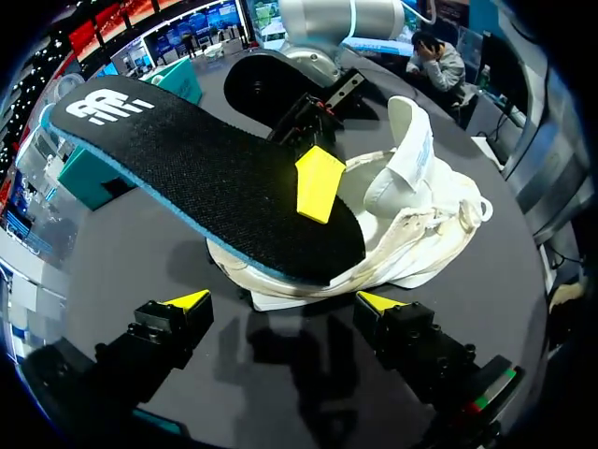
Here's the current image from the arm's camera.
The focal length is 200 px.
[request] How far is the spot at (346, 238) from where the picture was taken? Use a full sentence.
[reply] From the lens, the spot at (346, 238) is about 12.2 cm away.
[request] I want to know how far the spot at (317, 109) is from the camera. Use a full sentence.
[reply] From the viewpoint of this photo, the spot at (317, 109) is 13.1 cm away.
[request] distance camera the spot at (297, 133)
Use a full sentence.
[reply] The distance from the camera to the spot at (297, 133) is 15.2 cm.
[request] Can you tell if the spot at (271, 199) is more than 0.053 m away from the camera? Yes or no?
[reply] Yes
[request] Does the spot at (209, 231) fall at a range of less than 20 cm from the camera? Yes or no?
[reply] Yes
